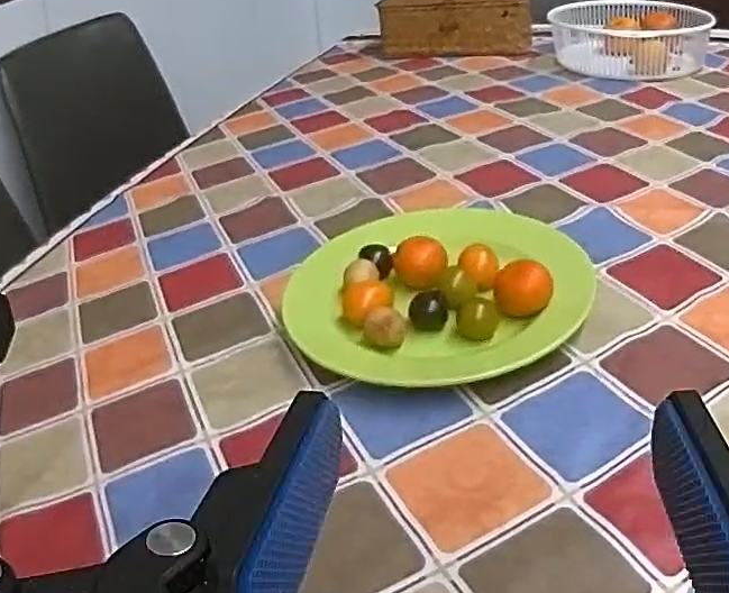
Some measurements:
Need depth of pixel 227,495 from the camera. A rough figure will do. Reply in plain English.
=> The range from the camera to pixel 227,495 is 10 centimetres.
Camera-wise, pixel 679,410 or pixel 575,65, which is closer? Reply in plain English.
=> Depth-wise, of pixel 679,410 and pixel 575,65, the nearer is pixel 679,410.
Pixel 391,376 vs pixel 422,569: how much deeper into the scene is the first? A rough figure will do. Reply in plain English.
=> Relative to pixel 422,569, pixel 391,376 is further back by 9 centimetres.
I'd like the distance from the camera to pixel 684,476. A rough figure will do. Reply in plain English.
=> Pixel 684,476 has a depth from the camera of 10 centimetres.
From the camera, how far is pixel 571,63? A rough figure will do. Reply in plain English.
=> Pixel 571,63 is at a depth of 94 centimetres.
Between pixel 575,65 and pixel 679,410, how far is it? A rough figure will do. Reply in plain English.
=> A string stretched from pixel 679,410 to pixel 575,65 would measure 93 centimetres.
